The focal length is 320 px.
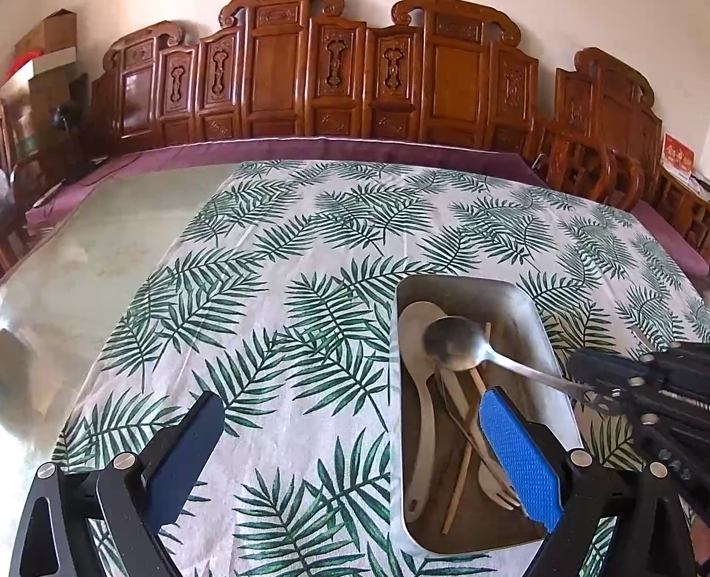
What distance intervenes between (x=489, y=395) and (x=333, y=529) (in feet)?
0.450

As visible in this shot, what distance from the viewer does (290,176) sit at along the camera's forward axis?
53.7 cm

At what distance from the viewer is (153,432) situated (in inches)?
7.55

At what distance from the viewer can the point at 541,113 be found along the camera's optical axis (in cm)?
103.4

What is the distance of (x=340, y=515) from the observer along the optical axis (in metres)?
0.165

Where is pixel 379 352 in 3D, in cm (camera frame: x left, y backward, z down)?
(-2.0, -26.5, 5.4)

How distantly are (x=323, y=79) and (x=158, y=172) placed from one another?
2.482 feet

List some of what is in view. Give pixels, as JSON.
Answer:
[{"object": "red card", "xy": [678, 153]}]

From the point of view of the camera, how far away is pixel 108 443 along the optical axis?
0.177 metres

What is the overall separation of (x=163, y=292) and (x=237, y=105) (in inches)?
43.56

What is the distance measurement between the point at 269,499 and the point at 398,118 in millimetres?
1222

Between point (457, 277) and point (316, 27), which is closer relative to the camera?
point (457, 277)

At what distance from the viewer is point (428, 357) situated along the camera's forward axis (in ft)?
0.784

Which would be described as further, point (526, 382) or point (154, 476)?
point (526, 382)

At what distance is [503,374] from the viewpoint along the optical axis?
0.247 m

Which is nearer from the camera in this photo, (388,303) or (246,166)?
(388,303)

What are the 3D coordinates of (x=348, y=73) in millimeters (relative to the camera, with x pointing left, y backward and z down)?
(23, -1013, -811)

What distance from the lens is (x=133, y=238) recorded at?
0.393 meters
